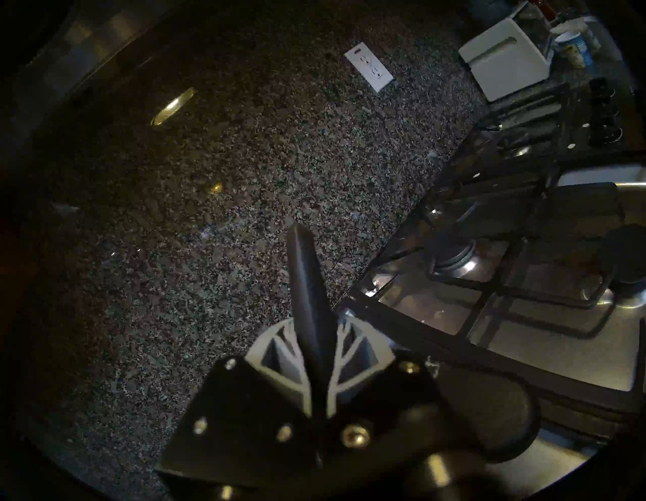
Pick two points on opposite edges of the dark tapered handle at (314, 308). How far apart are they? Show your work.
Actual size ≈ 1.7 cm
Edges: (292, 315), (329, 304)
Size in the image = √((329 - 292)² + (315 - 304)²) = 39 px
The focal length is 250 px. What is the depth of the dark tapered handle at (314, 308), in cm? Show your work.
Distance = focal length × actual size / size in the image = 250 × 1.7 / 39 = 10.9 cm
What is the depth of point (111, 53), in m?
0.303
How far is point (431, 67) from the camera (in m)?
0.578
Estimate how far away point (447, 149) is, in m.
0.597
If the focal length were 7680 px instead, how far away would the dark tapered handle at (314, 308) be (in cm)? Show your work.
Distance = focal length × actual size / size in the image = 7680 × 1.7 / 39 = 334.8 cm
